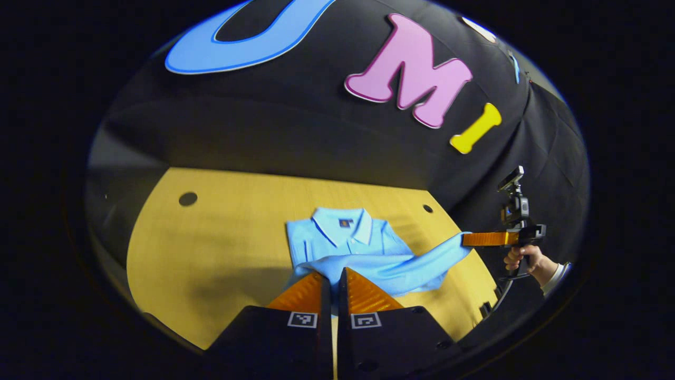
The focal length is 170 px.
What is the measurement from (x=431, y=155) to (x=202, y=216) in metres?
0.70

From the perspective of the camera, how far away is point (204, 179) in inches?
14.59

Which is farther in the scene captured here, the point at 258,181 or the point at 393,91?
the point at 258,181

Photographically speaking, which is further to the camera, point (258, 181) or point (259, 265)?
point (258, 181)

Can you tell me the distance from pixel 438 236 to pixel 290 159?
22.94 inches

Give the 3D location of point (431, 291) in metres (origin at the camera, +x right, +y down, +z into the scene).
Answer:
(0.256, 0.300, 0.328)

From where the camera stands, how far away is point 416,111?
328 mm

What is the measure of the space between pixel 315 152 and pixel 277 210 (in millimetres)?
195

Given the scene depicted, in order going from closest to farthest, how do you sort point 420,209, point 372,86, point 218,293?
1. point 218,293
2. point 372,86
3. point 420,209

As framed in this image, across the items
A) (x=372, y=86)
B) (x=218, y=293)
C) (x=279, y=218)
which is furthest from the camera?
(x=279, y=218)

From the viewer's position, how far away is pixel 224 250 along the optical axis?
0.884 ft

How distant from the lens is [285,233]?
1.174ft

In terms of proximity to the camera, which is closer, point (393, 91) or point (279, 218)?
point (393, 91)

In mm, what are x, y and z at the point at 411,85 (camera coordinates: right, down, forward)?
(155, -256, 257)

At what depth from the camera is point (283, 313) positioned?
6.1 centimetres

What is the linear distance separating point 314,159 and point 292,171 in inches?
3.23

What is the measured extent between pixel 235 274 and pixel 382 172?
1.726 ft

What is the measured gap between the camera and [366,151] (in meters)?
0.45

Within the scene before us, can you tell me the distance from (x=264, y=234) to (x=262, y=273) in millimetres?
102

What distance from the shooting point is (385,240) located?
0.42 meters

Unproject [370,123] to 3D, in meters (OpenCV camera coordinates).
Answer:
(0.079, -0.188, 0.360)

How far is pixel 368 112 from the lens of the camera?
332mm

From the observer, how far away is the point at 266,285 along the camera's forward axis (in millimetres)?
249
